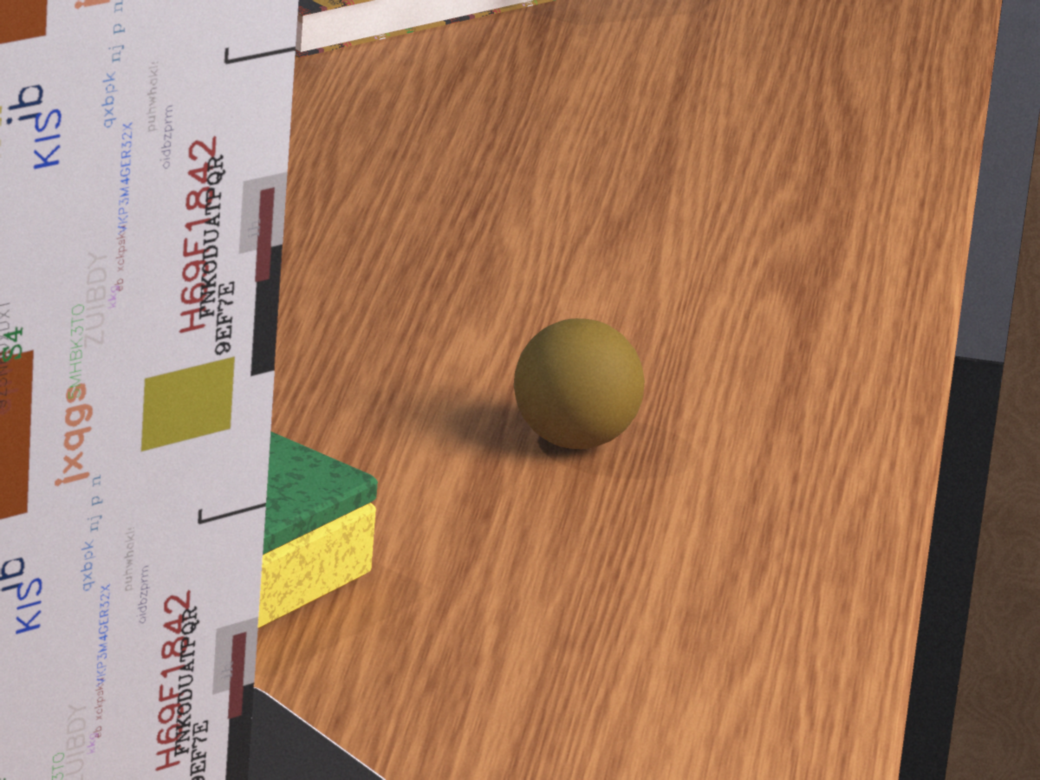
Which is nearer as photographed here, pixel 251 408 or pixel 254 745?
pixel 251 408

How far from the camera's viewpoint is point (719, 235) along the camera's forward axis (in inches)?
48.59

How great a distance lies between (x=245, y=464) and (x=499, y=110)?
0.58m

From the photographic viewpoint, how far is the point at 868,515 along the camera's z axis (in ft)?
3.56

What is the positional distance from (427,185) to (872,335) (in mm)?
143

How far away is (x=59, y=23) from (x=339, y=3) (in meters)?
0.66

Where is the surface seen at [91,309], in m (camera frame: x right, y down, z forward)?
(-0.067, -0.013, 0.704)

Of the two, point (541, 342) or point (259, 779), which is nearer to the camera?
point (259, 779)

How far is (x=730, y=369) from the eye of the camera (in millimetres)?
1155

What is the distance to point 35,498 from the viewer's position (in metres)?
0.71

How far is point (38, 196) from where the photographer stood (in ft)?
2.26

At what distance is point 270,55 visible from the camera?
707 mm

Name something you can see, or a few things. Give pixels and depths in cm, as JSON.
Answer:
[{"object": "ball", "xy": [579, 383], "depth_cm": 108.6}]

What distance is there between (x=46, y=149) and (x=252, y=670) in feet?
0.37

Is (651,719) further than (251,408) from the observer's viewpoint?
Yes

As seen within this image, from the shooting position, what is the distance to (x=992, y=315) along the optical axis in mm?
3320

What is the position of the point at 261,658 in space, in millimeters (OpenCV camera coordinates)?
(-58, 60, 997)

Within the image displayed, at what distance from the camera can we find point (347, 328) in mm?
1159
